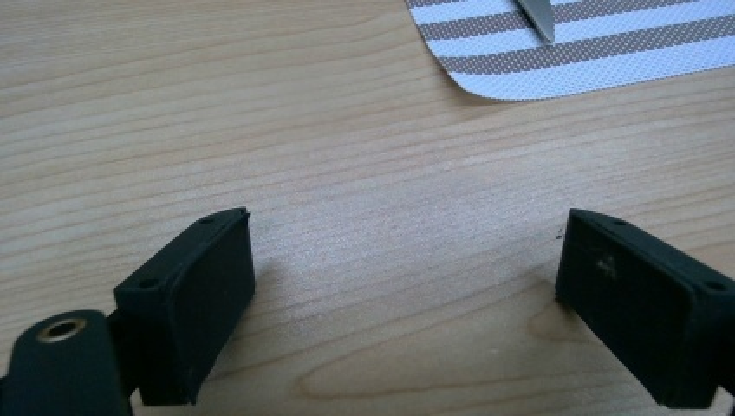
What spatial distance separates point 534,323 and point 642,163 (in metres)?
0.068

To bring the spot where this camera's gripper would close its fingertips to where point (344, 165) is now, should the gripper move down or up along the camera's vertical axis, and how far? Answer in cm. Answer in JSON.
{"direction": "up", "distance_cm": 2.0}

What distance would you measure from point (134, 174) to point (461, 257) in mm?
103

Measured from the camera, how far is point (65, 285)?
101 millimetres

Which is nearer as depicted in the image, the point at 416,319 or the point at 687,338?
the point at 687,338

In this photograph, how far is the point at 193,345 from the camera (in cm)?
6.4

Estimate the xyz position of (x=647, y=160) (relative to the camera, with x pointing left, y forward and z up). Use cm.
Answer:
(-9.2, 12.2, 1.5)

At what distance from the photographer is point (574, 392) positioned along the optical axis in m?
0.090

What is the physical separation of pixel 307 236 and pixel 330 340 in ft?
0.097

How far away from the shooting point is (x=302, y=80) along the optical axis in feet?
0.446

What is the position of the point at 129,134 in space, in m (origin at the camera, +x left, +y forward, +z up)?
(0.079, 0.124, 0.024)

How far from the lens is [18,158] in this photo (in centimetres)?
11.9

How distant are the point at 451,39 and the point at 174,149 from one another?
0.357 feet

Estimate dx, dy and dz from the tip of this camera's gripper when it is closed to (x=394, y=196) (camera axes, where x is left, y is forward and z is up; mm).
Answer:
(2, 2, 10)

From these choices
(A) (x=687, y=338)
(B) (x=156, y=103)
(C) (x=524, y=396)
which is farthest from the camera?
(B) (x=156, y=103)

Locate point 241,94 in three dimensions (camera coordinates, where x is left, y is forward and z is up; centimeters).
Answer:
(4.4, 13.2, 4.0)

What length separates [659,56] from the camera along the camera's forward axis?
143 millimetres

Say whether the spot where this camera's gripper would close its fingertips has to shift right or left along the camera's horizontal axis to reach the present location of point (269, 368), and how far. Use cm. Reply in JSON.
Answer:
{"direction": "left", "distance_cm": 3.4}

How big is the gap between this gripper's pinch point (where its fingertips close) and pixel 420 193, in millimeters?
13

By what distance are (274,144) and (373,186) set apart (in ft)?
0.117

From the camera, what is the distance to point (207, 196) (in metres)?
0.113

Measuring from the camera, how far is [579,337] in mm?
96

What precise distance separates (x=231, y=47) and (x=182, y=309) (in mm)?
116

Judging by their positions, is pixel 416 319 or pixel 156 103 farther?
pixel 156 103

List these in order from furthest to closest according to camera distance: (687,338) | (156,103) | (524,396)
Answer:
(156,103)
(524,396)
(687,338)

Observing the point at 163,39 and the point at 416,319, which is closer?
the point at 416,319

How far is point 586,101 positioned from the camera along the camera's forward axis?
0.133 meters
